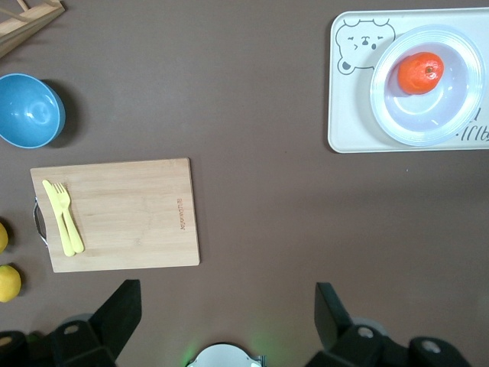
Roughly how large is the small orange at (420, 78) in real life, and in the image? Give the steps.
True size ≈ 7.3 cm
Opposite edges: (420, 53), (420, 94)
Apparent size = 94 - 53 = 41 px
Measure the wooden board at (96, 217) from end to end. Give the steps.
True size ≈ 32.3 cm
Opposite edges: (44, 221), (193, 211)
Apparent size = sqrt((193 - 44)^2 + (221 - 211)^2) = 149 px
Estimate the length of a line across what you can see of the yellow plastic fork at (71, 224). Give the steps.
True size ≈ 15.6 cm
Opposite edges: (58, 183), (80, 252)
Apparent size = sqrt((80 - 58)^2 + (252 - 183)^2) = 72 px
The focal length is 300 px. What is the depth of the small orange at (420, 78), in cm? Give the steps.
Depth = focal length * true size / apparent size = 300 * 7.3 / 41 = 53.4 cm
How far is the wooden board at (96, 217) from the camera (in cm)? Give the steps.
Depth = focal length * true size / apparent size = 300 * 32.3 / 149 = 65.0 cm
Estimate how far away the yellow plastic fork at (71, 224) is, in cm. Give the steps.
Depth = focal length * true size / apparent size = 300 * 15.6 / 72 = 65.0 cm
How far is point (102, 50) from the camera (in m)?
0.571
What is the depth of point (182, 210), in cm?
62.9
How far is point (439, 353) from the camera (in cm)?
9.3
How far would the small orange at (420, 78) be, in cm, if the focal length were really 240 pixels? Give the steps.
Depth = focal length * true size / apparent size = 240 * 7.3 / 41 = 42.7 cm
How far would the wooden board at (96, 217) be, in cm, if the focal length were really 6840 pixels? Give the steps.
Depth = focal length * true size / apparent size = 6840 * 32.3 / 149 = 1482.8 cm
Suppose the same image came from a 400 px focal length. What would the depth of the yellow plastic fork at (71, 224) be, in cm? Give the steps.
Depth = focal length * true size / apparent size = 400 * 15.6 / 72 = 86.7 cm
